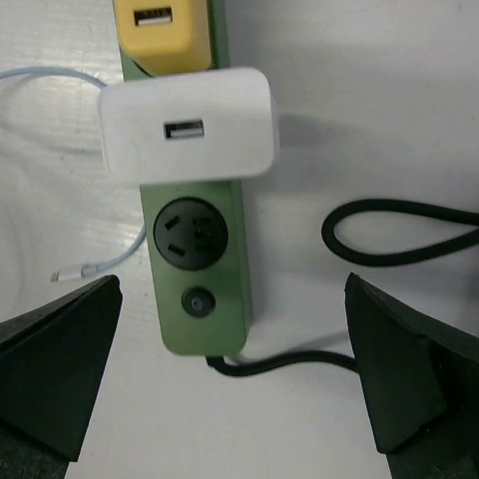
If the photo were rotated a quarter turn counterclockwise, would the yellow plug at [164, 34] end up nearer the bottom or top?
bottom

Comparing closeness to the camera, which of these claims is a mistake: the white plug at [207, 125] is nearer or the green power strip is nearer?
the green power strip is nearer

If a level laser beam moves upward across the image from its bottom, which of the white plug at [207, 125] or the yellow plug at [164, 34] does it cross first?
the white plug

